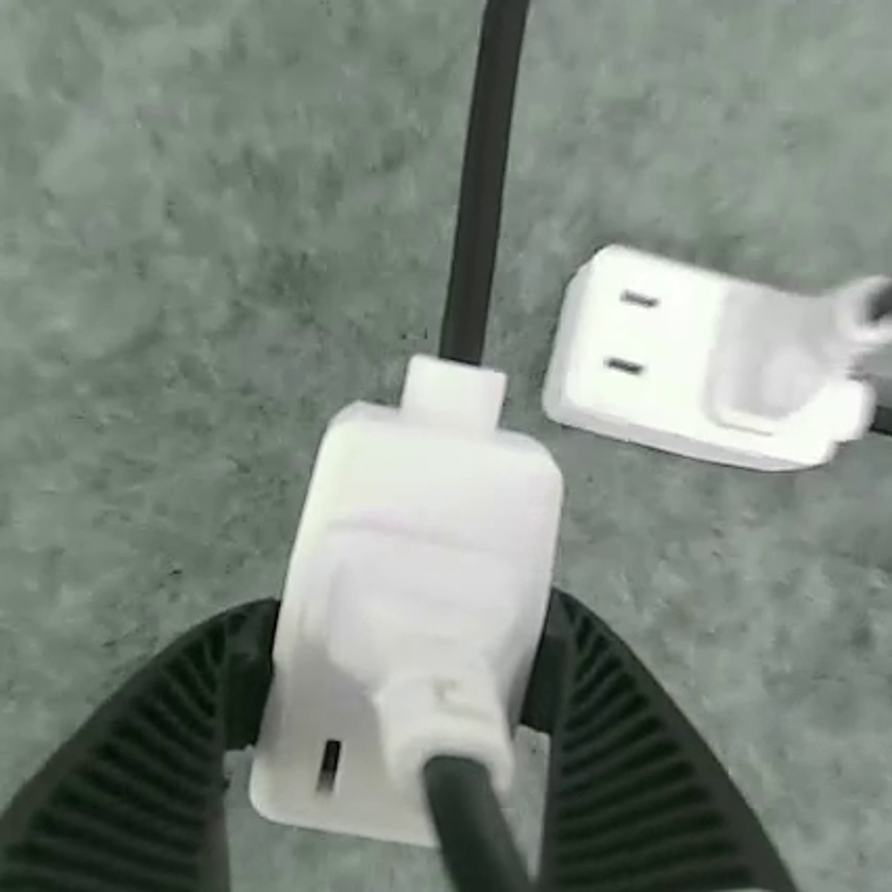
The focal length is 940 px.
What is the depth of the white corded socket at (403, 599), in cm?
11.7
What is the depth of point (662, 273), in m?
0.163
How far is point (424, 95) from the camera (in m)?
0.182
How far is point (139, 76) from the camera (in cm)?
17.6
